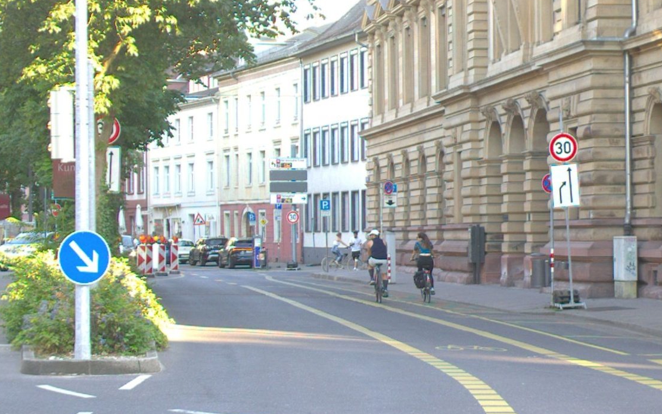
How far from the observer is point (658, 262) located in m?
44.8

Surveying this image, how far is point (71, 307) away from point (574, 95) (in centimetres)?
2431

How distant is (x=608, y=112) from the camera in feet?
151

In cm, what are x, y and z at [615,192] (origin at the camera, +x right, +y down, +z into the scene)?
(641, -33, 4580)

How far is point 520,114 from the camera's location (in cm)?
5646

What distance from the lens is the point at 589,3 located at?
159 ft

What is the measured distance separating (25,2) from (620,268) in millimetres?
16628

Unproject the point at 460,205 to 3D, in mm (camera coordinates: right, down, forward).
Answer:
(4453, -34, 69926)

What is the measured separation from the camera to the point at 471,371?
23212mm

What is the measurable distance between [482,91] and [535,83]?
5.09m

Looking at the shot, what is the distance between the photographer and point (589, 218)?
158 ft

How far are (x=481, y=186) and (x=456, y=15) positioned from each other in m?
10.9

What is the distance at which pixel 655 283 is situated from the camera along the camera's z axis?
147 ft

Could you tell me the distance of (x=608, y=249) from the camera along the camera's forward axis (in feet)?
149

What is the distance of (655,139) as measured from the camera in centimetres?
4544

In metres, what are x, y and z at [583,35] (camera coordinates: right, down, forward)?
(5.97, -4.04, 48.26)
